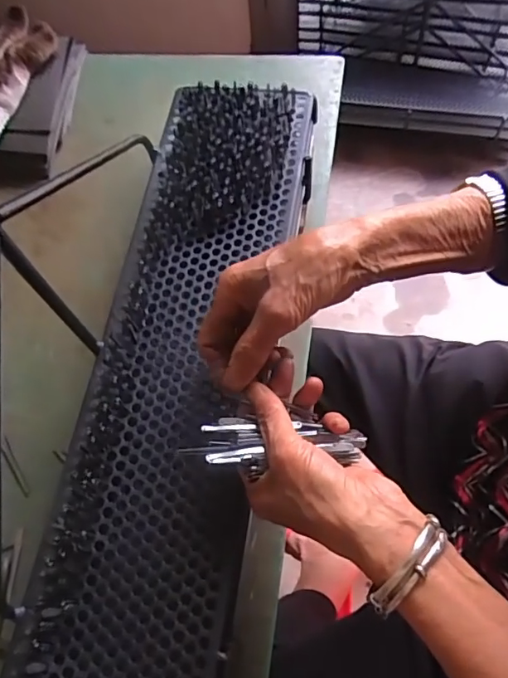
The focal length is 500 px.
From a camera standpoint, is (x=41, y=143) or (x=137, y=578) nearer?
(x=137, y=578)

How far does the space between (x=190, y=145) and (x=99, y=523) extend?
34.4 centimetres

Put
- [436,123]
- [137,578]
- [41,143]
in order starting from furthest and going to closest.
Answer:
[436,123], [41,143], [137,578]

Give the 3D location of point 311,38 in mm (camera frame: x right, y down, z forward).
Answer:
(153, -795, 1426)

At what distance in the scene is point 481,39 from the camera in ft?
4.265

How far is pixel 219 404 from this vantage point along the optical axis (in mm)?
387

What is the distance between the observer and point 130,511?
35.5 centimetres

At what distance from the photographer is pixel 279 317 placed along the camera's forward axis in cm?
31.8

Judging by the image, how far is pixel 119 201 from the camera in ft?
1.995

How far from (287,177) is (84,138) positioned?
32.0cm

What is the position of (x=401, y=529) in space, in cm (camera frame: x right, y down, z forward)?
(8.0, 10.3, 26.3)

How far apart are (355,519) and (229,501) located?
118 mm

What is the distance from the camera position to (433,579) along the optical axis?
0.816 ft

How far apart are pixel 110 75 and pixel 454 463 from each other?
2.020 feet

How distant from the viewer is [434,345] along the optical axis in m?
0.531

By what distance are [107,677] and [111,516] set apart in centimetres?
10.5

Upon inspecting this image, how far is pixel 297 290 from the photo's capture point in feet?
1.035

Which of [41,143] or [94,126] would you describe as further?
[94,126]

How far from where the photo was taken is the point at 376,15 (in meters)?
1.331

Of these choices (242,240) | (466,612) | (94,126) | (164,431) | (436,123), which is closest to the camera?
(466,612)

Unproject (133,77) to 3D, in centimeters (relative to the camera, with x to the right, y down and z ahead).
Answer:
(-15.5, -33.1, 67.7)

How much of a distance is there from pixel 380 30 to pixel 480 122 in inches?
14.09

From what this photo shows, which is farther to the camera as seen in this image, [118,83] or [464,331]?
[464,331]
